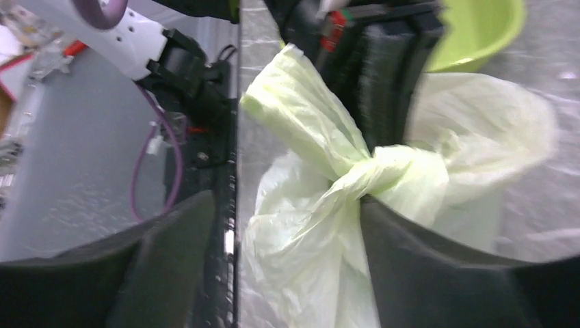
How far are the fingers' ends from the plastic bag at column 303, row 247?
2.9 centimeters.
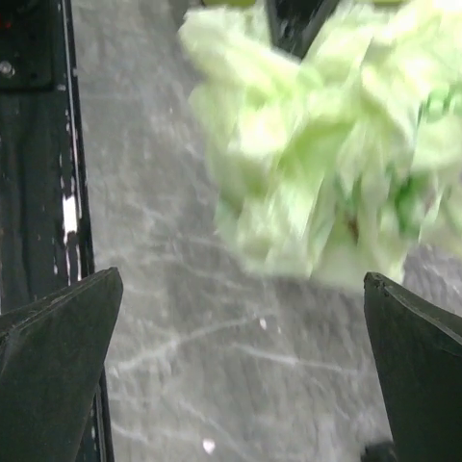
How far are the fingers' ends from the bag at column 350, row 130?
6.4 centimeters.
